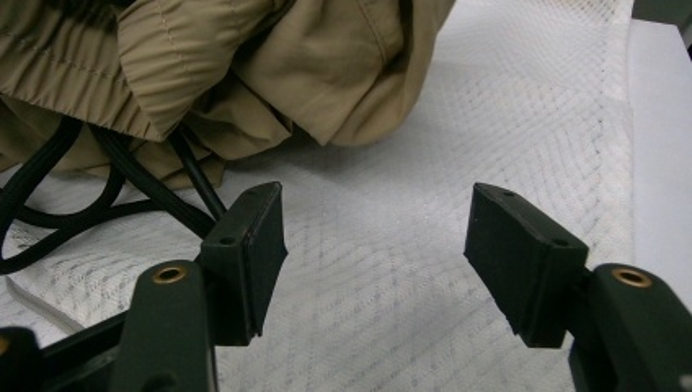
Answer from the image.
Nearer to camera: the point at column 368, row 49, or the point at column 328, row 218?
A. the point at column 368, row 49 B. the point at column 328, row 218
A

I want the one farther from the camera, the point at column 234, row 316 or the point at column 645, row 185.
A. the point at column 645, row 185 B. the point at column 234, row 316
A

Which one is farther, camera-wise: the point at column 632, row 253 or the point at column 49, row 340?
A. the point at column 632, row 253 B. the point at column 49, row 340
A

